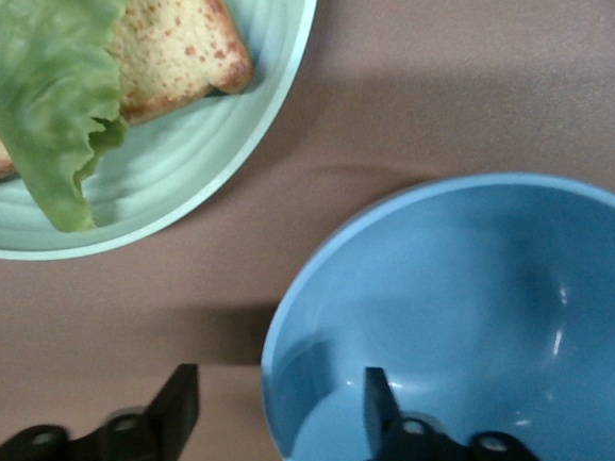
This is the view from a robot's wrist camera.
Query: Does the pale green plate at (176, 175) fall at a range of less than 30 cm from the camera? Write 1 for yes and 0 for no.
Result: 1
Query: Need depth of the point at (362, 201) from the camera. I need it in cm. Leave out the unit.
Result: 16.5
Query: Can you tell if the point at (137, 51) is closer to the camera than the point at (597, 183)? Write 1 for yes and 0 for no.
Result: 1
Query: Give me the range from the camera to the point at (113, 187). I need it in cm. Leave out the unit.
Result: 15.1
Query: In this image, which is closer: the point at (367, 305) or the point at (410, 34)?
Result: point at (410, 34)
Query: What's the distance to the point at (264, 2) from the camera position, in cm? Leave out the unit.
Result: 13.6
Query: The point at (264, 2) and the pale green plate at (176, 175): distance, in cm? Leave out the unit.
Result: 6.5
